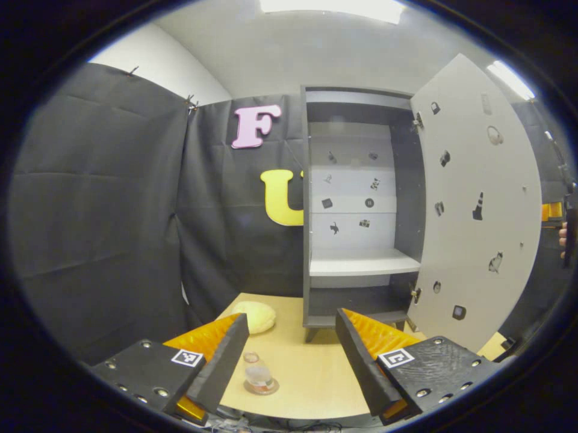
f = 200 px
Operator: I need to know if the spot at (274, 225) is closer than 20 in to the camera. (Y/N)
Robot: N
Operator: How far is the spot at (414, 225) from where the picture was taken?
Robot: 23.3 in
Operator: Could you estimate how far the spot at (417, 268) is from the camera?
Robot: 20.2 in
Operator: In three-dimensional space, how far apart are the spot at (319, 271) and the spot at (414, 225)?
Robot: 15.5 in
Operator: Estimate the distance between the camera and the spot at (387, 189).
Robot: 31.3 in
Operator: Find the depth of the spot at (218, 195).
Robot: 42.4 in
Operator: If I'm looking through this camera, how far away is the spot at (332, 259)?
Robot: 27.4 in
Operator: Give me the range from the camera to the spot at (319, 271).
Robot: 23.2 in
